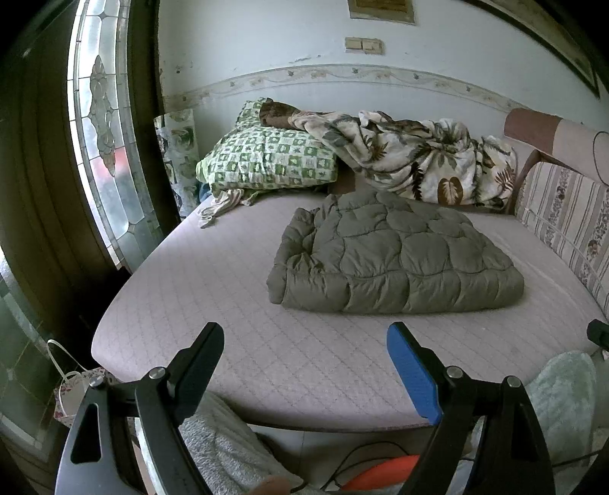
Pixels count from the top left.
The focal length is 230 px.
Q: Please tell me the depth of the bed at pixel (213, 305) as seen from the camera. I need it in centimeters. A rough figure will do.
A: From the lens, the bed at pixel (213, 305) is about 40 cm away.
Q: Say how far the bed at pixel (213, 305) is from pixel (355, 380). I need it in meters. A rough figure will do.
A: The Euclidean distance from the bed at pixel (213, 305) to pixel (355, 380) measures 0.27 m.
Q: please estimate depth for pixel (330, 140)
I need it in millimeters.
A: The z-distance from the camera to pixel (330, 140) is 750 mm.
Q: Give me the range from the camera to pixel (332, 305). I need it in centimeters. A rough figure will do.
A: Along the camera's viewing axis, pixel (332, 305) is 36 cm out.
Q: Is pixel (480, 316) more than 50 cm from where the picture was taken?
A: No.
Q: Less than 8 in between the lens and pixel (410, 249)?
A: No.
